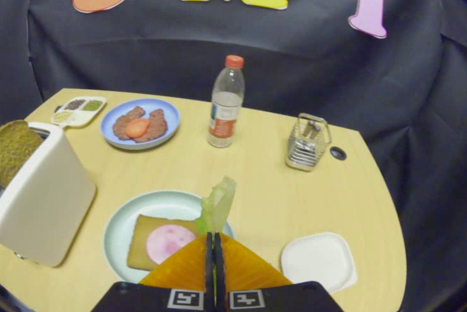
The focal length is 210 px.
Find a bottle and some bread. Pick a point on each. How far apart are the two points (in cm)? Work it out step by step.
Bottle: at (226, 105), depth ≈ 39.4 cm
Bread: at (142, 235), depth ≈ 25.8 cm
Gap in the image plane ≈ 27.3 cm
Depth gap = 39.4 − 25.8 = 13.6 cm
Distance = √(gap in the image plane² + depth gap²) = √(27.3² + 13.6²) = 30.5 cm
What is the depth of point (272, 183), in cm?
41.3
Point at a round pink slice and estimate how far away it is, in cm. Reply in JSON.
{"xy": [167, 242], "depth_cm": 25.5}
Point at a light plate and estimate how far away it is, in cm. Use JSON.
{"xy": [122, 219], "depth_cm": 28.9}
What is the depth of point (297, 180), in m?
0.424
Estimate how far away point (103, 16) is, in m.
0.511
